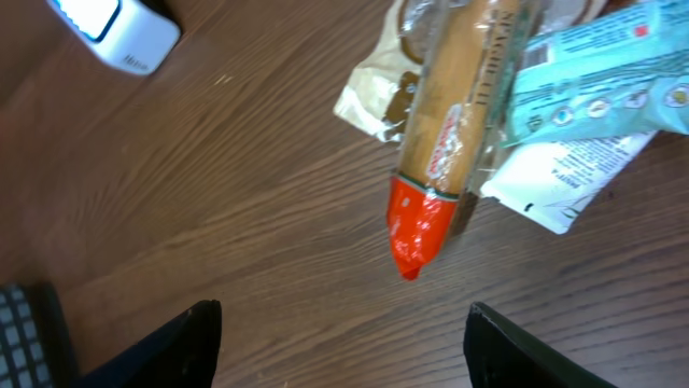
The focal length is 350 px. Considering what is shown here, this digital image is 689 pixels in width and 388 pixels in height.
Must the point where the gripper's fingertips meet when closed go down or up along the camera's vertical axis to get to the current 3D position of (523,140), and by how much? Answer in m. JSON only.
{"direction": "up", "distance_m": 0.071}

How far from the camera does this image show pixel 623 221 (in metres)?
0.257

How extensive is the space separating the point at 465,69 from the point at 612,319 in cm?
22.2

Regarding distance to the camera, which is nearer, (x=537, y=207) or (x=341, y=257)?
(x=537, y=207)

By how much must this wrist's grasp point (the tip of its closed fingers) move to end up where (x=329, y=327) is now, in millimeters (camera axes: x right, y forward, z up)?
(-12, 281, -110)

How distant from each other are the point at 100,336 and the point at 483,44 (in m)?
0.687

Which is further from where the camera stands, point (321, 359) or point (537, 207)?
point (321, 359)

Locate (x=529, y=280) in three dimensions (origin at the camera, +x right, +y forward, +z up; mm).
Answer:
(156, 288, -73)

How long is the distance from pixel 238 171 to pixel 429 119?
0.252 metres

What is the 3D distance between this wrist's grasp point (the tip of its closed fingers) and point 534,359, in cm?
4.8

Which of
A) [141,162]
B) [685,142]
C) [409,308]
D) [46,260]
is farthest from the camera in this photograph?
[46,260]

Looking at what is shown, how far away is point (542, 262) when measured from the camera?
283 mm

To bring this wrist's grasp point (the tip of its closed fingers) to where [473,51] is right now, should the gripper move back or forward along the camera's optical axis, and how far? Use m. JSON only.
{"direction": "forward", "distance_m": 0.121}

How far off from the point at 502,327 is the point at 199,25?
1.544 feet

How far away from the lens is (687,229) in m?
0.242

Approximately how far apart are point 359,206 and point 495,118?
0.512 ft

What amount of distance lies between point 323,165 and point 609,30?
24.8 cm

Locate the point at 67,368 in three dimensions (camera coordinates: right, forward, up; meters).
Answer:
(-0.469, 0.592, -0.300)

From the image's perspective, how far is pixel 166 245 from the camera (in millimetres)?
482

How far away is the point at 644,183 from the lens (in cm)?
25.0

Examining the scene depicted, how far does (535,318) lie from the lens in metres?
0.288

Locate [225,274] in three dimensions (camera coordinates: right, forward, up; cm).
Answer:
(-14.5, 43.6, -10.2)

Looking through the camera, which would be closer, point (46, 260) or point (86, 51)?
point (86, 51)

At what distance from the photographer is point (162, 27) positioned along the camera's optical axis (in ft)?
1.374

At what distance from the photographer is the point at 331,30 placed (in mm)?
350

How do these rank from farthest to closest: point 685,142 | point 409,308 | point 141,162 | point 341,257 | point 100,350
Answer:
point 100,350 > point 141,162 > point 341,257 > point 409,308 > point 685,142

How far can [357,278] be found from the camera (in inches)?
14.02
